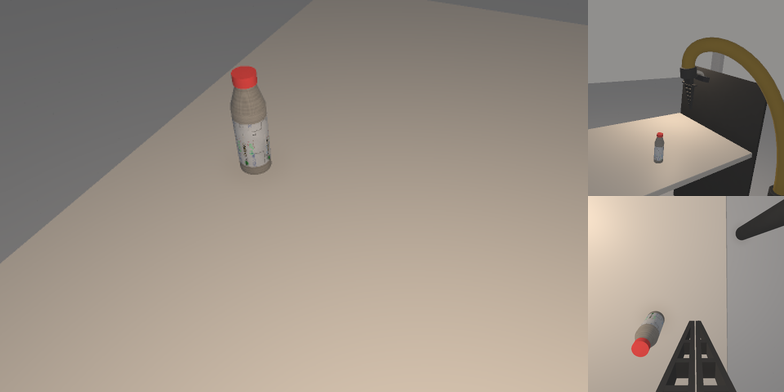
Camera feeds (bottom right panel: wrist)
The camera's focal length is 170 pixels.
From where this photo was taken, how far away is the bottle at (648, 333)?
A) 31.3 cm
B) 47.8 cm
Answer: A)
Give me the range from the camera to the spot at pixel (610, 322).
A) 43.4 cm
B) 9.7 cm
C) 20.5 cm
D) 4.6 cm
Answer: A)
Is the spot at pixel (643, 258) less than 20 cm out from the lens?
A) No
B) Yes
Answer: A)
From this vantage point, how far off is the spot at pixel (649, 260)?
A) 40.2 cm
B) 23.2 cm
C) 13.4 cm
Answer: A)
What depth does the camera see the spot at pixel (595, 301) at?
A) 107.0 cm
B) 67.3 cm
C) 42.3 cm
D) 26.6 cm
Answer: C)
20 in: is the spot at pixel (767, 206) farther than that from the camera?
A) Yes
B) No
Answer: A)
